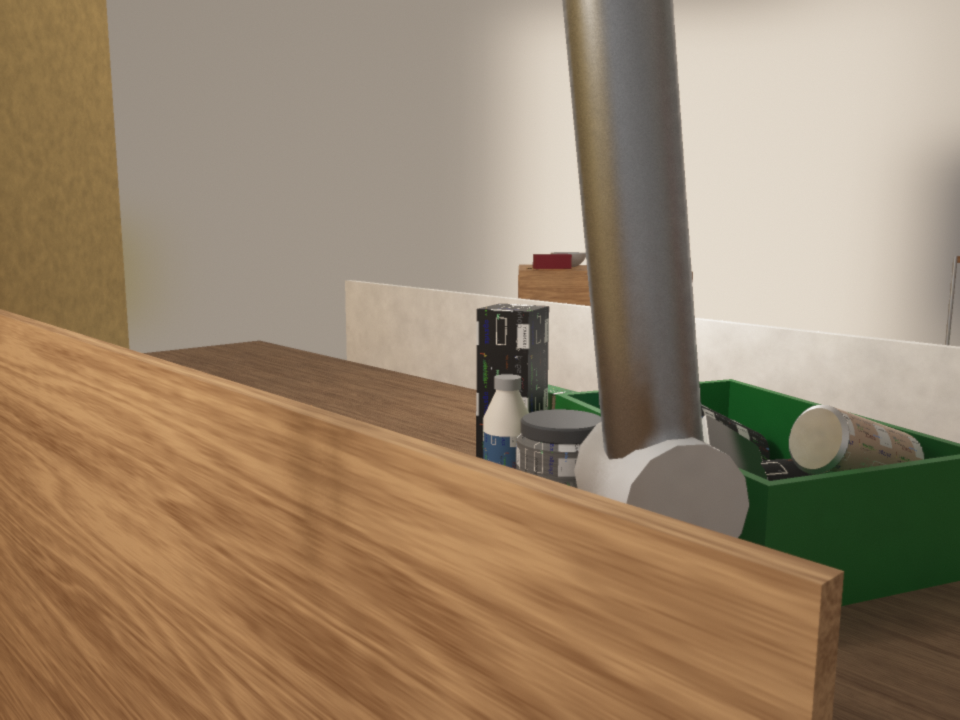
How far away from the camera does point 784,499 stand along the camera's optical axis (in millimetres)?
713

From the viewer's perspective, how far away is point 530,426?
0.794 meters

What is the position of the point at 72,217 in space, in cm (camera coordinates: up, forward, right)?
(80.7, 491.8, -230.7)

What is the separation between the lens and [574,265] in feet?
9.848

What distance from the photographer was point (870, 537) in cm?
75.8

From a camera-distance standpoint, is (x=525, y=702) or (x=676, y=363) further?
(x=676, y=363)

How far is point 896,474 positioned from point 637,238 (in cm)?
34.6

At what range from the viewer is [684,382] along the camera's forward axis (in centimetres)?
63.7

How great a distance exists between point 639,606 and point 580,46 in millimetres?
379

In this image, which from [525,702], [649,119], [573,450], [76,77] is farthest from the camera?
[76,77]

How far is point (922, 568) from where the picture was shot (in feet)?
2.589

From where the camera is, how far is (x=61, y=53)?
4781 millimetres

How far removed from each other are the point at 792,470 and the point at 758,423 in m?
0.166

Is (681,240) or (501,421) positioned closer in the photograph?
(681,240)

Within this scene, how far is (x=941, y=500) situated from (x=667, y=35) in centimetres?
49.0

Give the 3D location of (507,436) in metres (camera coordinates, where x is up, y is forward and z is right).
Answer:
(-0.085, 0.962, 0.030)

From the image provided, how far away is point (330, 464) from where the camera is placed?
629 millimetres

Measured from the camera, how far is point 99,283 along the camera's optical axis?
206.32 inches

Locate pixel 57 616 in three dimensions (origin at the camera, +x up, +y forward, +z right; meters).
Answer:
(-0.354, 1.200, -0.584)

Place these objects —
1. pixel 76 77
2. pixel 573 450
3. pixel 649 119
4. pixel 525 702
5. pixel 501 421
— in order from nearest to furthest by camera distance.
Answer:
pixel 525 702, pixel 649 119, pixel 573 450, pixel 501 421, pixel 76 77

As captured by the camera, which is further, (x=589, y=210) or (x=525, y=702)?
(x=589, y=210)

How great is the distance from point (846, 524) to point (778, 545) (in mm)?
73

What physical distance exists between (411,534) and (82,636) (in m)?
0.770
